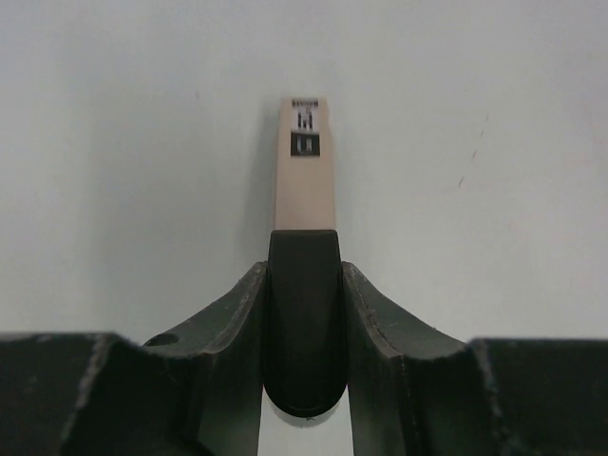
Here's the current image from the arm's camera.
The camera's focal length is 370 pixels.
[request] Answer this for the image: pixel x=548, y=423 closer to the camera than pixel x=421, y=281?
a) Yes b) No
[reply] a) Yes
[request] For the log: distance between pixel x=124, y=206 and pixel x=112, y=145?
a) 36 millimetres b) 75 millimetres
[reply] a) 36 millimetres
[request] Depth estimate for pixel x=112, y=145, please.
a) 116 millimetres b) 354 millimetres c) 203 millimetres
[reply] c) 203 millimetres
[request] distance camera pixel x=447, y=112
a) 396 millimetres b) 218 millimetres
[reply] b) 218 millimetres
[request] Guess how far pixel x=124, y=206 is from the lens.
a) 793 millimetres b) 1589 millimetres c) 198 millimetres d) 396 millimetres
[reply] c) 198 millimetres
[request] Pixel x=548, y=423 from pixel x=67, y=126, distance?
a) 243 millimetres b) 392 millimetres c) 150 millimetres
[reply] a) 243 millimetres
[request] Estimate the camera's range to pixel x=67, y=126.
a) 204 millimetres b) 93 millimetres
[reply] a) 204 millimetres
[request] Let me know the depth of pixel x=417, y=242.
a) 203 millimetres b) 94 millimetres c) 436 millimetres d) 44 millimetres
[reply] a) 203 millimetres
